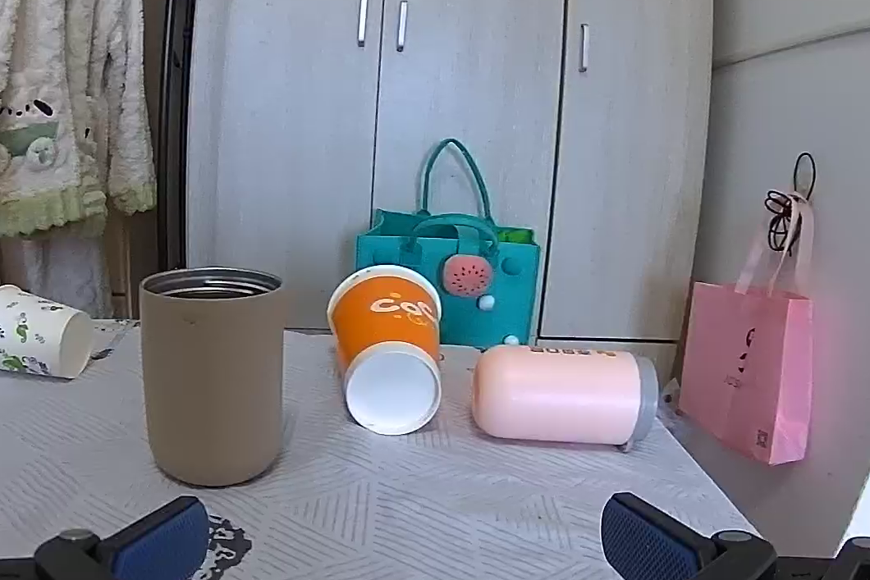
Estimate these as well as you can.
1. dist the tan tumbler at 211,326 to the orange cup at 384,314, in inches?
6.2 inches
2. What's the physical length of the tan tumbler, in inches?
4.6 inches
